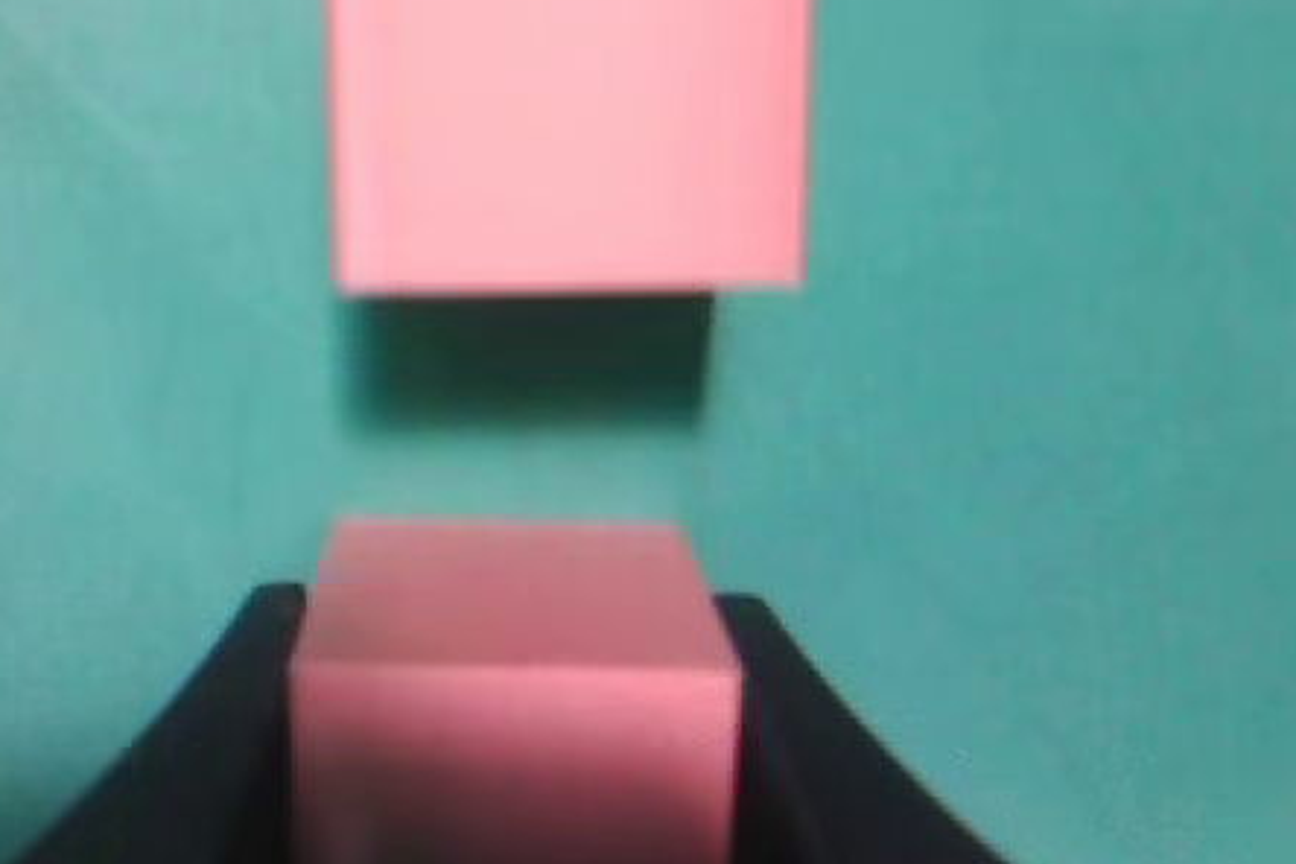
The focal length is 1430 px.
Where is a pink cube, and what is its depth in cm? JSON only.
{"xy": [512, 766], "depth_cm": 9.5}
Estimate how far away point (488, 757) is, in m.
0.095
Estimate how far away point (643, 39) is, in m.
0.088
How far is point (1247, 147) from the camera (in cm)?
11.8
